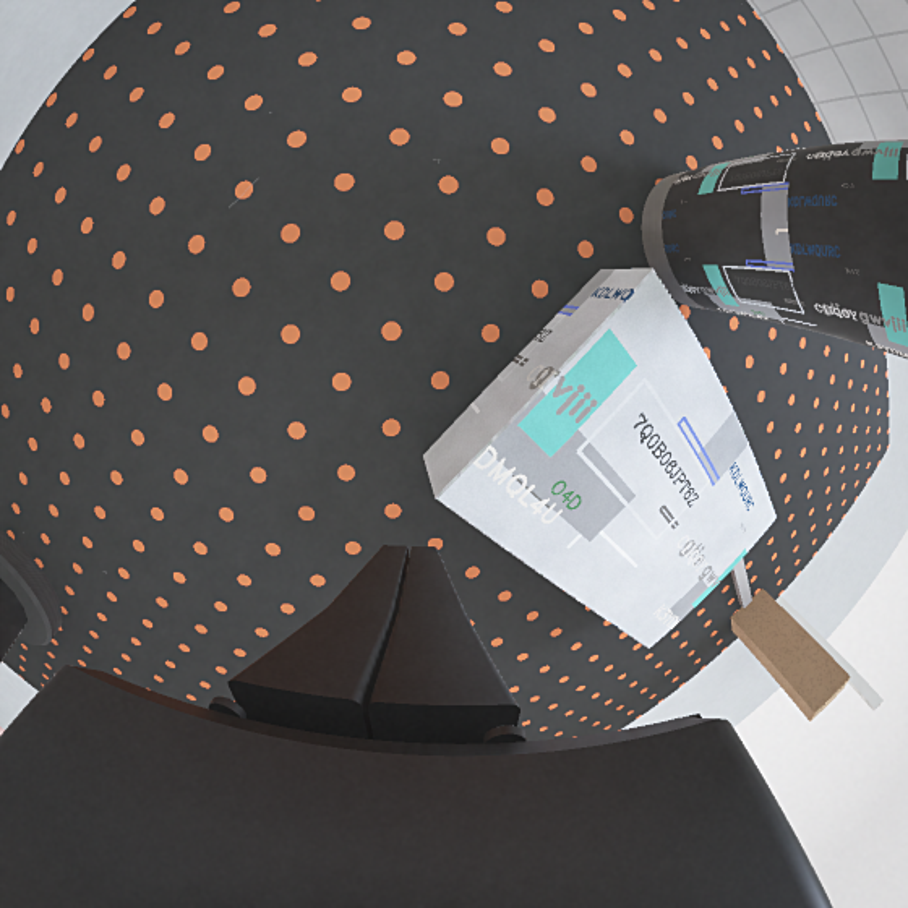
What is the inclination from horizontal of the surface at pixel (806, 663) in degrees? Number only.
90
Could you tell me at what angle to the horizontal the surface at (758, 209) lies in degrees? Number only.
90
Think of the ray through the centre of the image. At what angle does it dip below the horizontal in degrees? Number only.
65
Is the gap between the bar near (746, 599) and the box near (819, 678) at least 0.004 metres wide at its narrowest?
Yes.
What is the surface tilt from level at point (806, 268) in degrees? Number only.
90
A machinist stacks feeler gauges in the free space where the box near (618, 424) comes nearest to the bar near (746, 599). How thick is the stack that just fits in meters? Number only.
0.059
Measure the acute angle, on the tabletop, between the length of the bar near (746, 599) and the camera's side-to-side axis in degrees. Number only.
51
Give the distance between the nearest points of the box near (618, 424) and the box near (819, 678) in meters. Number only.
0.143
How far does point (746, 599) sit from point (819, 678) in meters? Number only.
0.102
